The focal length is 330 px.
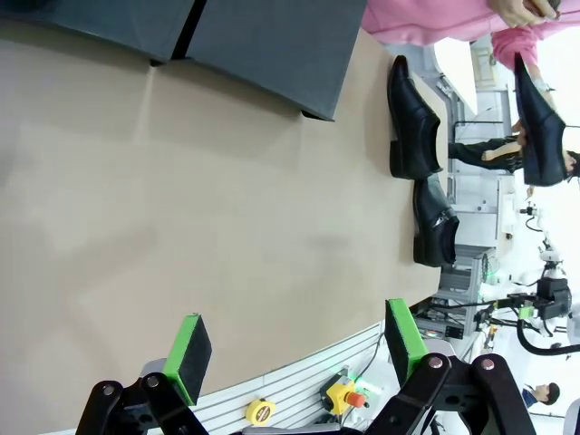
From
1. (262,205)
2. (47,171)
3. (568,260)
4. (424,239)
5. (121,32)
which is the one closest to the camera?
(121,32)

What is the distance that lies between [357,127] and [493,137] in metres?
4.027

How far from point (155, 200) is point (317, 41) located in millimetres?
254

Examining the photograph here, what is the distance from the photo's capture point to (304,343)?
1.628 ft

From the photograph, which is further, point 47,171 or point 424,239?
point 424,239

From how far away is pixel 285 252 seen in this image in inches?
17.72

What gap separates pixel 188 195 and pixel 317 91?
192 millimetres

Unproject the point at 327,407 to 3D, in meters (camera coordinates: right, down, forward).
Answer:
(0.095, 0.485, 0.773)

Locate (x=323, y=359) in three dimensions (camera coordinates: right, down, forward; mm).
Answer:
(78, 338, 768)

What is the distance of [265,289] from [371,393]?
0.622 m

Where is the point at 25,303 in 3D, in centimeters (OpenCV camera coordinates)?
(-23.4, 7.1, 21.7)

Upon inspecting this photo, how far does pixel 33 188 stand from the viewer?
0.719 feet

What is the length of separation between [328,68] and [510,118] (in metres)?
4.061

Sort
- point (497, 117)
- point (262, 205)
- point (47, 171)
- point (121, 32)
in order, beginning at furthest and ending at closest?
1. point (497, 117)
2. point (262, 205)
3. point (47, 171)
4. point (121, 32)

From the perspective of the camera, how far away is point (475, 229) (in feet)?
11.094

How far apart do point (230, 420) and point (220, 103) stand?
0.574 m

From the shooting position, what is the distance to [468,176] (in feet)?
12.555

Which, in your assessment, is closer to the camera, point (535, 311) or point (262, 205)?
point (262, 205)

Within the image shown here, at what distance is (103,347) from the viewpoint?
0.897ft

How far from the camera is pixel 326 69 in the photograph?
0.368 m

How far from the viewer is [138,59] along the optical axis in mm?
276

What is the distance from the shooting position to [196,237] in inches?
13.68
